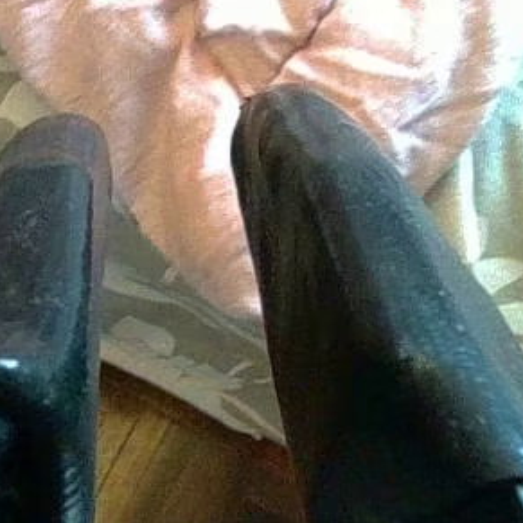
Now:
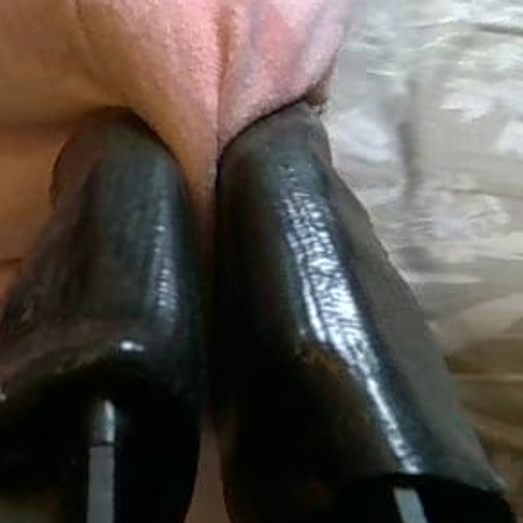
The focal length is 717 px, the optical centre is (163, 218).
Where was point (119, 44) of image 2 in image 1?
moved
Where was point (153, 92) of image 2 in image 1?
moved
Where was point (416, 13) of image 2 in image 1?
out of view
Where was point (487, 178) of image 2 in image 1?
out of view
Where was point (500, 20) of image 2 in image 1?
out of view
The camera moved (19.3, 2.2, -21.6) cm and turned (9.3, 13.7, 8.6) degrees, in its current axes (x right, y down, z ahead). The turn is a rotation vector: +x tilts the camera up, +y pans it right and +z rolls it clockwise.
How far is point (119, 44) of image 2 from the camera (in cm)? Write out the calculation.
Same point in image 1: it moved, so can't triangulate
Depth ≈ 7.3 cm
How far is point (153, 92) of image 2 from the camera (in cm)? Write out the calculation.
Same point in image 1: it moved, so can't triangulate
Depth ≈ 7.0 cm
